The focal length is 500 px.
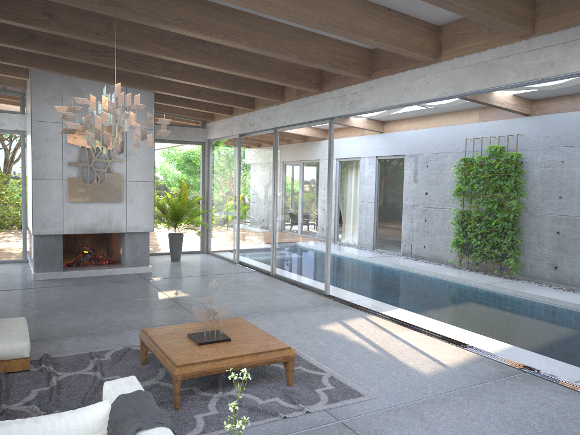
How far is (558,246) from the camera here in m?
8.89

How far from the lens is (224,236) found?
11309 mm

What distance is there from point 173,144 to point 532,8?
870 cm

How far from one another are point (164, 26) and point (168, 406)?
3.75 m

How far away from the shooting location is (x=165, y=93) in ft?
29.2

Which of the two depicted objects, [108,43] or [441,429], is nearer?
[441,429]

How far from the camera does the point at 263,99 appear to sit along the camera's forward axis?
28.2 feet

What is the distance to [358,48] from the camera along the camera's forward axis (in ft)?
21.3

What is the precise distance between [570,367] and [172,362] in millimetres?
3821

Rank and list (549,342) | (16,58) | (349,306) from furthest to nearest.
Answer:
(16,58)
(349,306)
(549,342)

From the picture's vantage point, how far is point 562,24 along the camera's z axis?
4.33 metres

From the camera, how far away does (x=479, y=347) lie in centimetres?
547

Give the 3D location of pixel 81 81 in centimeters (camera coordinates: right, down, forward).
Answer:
(-360, -235, 868)

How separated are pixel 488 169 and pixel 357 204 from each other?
4673 mm

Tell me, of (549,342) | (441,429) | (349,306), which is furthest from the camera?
(349,306)

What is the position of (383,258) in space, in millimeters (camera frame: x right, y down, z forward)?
(2201, 970, 11868)

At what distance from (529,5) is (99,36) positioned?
4.70 m

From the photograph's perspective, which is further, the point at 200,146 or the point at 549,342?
the point at 200,146

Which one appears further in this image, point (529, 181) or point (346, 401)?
point (529, 181)

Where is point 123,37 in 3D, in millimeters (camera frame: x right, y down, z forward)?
(-2047, -2207, 6163)

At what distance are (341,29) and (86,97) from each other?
5556 mm

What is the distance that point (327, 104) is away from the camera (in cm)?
753

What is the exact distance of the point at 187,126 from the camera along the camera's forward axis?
1180 centimetres
